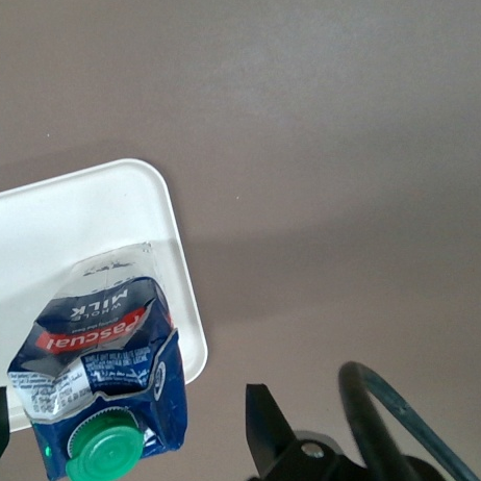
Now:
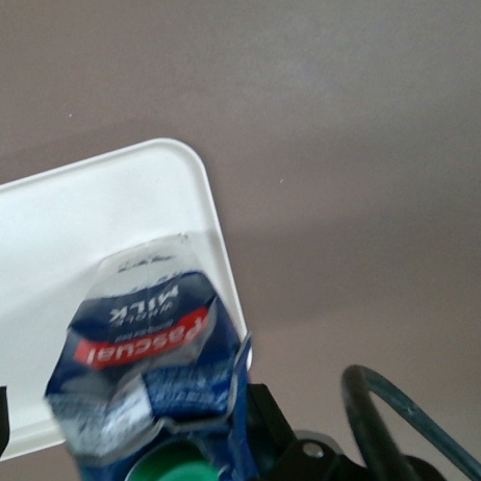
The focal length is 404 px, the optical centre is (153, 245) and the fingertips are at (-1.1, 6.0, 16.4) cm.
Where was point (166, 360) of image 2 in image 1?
[105, 346]
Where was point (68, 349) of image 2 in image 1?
[31, 338]
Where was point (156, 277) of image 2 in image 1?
[113, 281]
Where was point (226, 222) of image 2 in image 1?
[186, 232]
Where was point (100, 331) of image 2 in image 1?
[61, 324]
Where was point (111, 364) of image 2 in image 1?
[66, 350]
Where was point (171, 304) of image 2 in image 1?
[120, 304]
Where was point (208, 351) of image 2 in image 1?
[135, 339]
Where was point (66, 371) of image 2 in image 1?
[26, 354]
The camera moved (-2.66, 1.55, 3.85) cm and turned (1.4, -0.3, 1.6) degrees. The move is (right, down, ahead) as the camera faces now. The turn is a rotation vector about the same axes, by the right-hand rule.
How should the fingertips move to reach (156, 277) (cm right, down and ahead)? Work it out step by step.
In image 1: (113, 281)
Lens distortion: small
With the camera's turn undone = (113, 281) rotated by (-1.4, 0.3, -1.6) degrees = (116, 292)
Disparity in x = 116 - 156 = -40 px
Pixels from centre = 116 - 153 = -37 px
Depth = (focal length × move right - pixels from centre × move ahead) / disparity = (404 × (-2.66) - (-37) × 3.85) / (-40) = (-1074.64 - (-142.45)) / (-40) = -932.19 / (-40) = 23.3 cm
Right of the camera = (x - centre x) × depth / focal length = (156 - 153) × 23.3 / 404 = 0.2 cm
Down from the camera = (y - centre y) × depth / focal length = (277 - 245) × 23.3 / 404 = 1.8 cm
From the fingertips = (right, down, depth) - fingertips = (0.2, 1.8, 23.3) - (-1.1, 6.0, 16.4) = (1.3, -4.2, 6.9) cm
Would the fingertips close on that exact spot? no
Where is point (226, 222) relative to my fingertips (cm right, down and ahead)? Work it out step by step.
In image 1: (186, 232)
Lens distortion: small
With the camera's turn undone = (186, 232) rotated by (-1.4, 0.3, -1.6) degrees = (188, 241)
Disparity in x = 188 - 226 = -38 px
Pixels from centre = 188 - 153 = 35 px
Depth = (focal length × move right - pixels from centre × move ahead) / disparity = (404 × (-2.66) - 35 × 3.85) / (-38) = (-1074.64 - 134.75) / (-38) = -1209.39 / (-38) = 31.8 cm
Right of the camera = (x - centre x) × depth / focal length = (226 - 153) × 31.8 / 404 = 5.7 cm
Down from the camera = (y - centre y) × depth / focal length = (222 - 245) × 31.8 / 404 = -1.8 cm
From the fingertips = (right, down, depth) - fingertips = (5.7, -1.8, 31.8) - (-1.1, 6.0, 16.4) = (6.8, -7.8, 15.4) cm
Would the fingertips close on that exact spot? no
